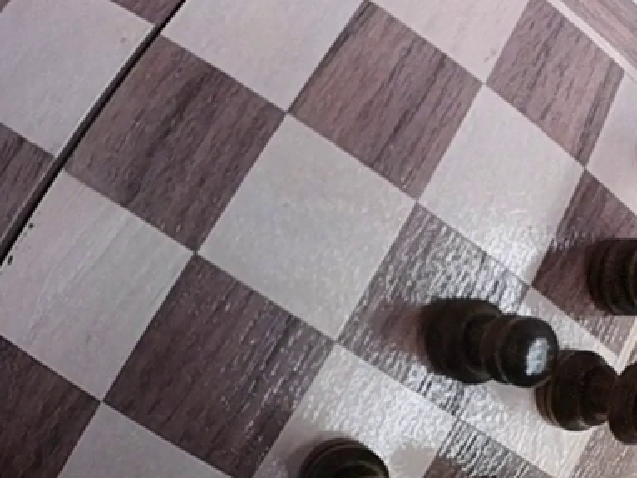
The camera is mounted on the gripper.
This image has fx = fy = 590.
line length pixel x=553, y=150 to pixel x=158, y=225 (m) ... 0.083
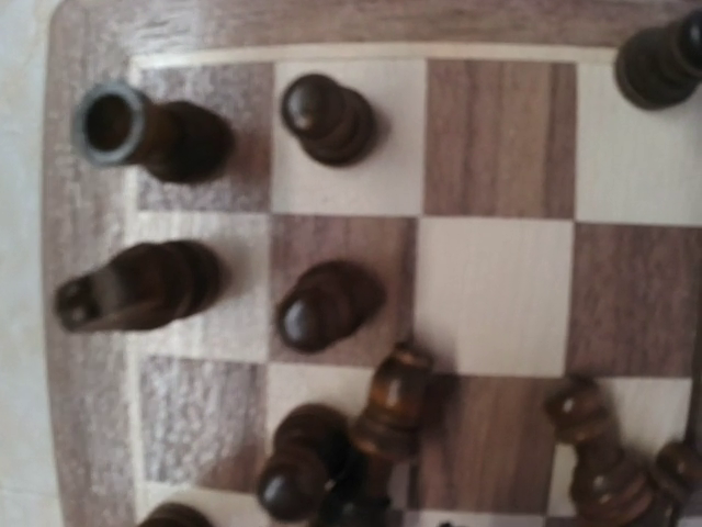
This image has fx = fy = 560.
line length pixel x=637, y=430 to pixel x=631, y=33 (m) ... 0.080
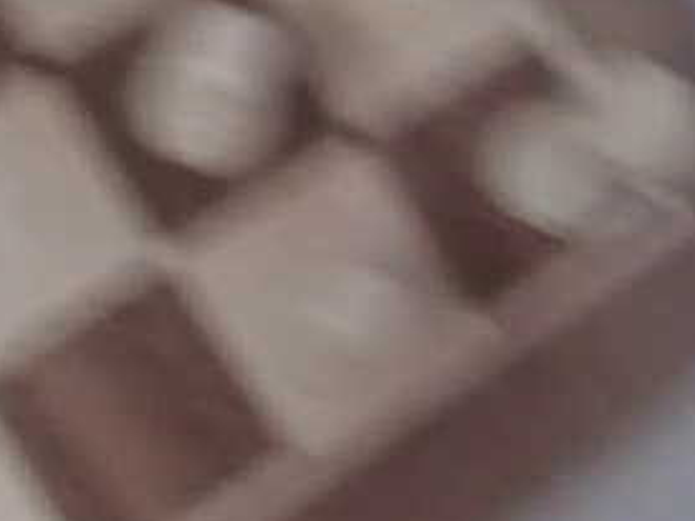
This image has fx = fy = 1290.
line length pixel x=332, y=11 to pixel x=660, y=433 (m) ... 0.082
